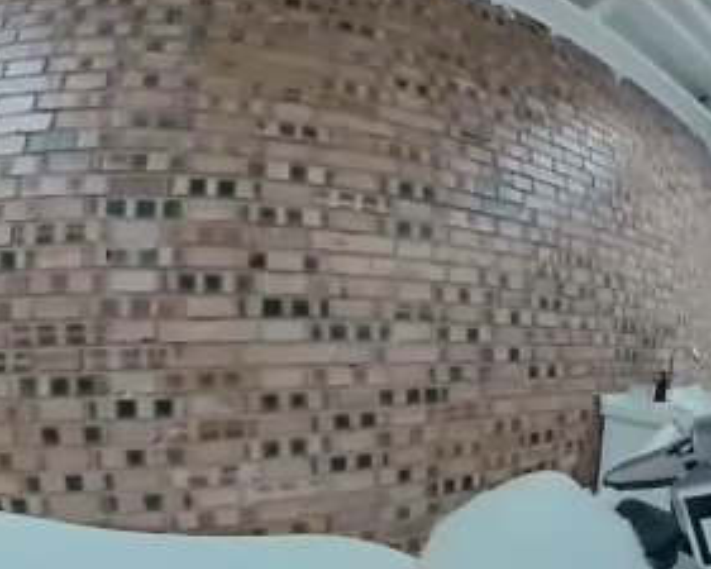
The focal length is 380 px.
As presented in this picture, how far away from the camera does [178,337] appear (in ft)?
2.90

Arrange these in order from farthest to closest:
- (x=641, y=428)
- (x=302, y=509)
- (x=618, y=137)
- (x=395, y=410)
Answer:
(x=618, y=137) → (x=641, y=428) → (x=395, y=410) → (x=302, y=509)

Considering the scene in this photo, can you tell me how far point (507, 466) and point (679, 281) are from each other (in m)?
1.51

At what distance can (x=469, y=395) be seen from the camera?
1.15 meters

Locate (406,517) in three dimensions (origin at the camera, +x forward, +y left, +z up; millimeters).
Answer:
(1019, -159, -707)

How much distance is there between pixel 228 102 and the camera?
1020mm

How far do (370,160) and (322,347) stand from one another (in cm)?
56.3

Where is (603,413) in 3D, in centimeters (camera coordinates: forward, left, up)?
(136.9, -104.7, -49.5)

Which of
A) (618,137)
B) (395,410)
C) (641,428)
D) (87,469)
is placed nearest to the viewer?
(87,469)

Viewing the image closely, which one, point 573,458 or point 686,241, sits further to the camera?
point 686,241

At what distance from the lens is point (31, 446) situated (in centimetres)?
71.1

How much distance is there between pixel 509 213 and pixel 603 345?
2.301ft

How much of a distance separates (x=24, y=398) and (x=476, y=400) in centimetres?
128.6

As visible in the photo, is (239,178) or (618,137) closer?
(239,178)

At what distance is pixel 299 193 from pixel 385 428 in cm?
70.0

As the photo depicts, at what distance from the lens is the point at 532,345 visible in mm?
1274

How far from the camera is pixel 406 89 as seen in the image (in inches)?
48.23

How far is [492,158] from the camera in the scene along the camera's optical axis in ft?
4.31

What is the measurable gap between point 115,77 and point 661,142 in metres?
2.51

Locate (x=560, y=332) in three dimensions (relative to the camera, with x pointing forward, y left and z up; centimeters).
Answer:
(133.5, -77.0, -15.5)

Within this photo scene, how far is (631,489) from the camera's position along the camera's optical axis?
242mm

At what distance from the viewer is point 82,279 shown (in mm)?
827
